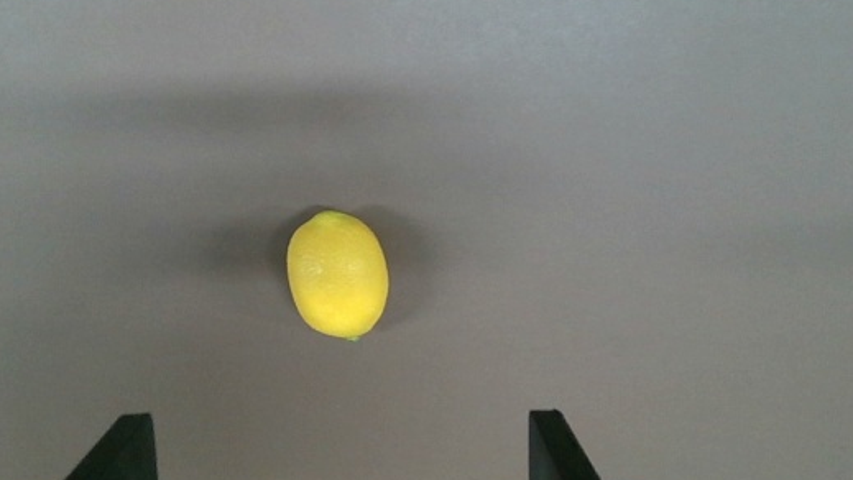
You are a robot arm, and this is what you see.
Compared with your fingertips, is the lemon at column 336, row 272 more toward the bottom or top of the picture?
The lemon at column 336, row 272 is nearer the top of the picture than the fingertips.
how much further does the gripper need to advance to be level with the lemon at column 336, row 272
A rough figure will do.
That'd be 8 inches.
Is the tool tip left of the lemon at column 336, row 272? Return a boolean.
false
